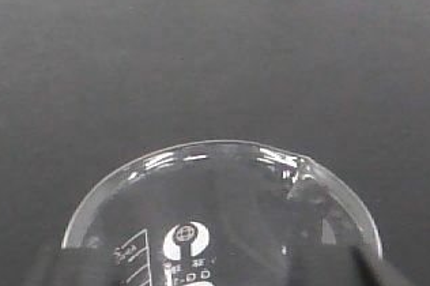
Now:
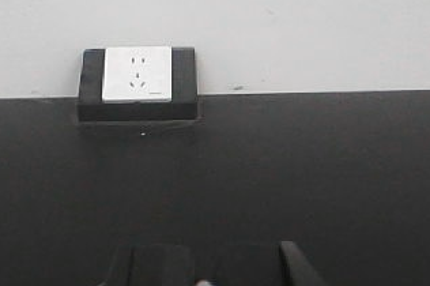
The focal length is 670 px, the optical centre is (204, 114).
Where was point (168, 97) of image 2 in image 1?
out of view
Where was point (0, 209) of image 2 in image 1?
[31, 26]
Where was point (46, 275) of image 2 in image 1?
[84, 122]
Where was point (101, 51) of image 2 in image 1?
out of view
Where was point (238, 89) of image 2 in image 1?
out of view
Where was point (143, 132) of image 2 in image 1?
out of view
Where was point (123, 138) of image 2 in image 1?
out of view
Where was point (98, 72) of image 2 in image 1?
out of view
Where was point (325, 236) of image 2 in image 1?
out of view
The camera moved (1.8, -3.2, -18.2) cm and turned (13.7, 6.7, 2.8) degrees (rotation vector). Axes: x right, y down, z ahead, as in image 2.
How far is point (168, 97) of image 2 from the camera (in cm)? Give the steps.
Same point in image 1: out of view, so can't triangulate
Depth by eye ~ 80.6 cm
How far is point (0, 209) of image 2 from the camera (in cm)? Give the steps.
Same point in image 1: (31, 26)
Lens distortion: small
With the camera's turn undone = (31, 26) rotated by (-13.7, -6.7, -2.8) degrees = (-56, 198)
Shift in x = -56 - 0 = -56 px
Pixels from centre = -56 - 204 = -260 px
Depth = (focal length * move right - pixels from centre * move ahead) / shift = (670 * 1.8 - (-260) * (-18.2)) / (-56) = (1206 - 4732) / (-56) = -3526 / (-56) = 63.0 cm
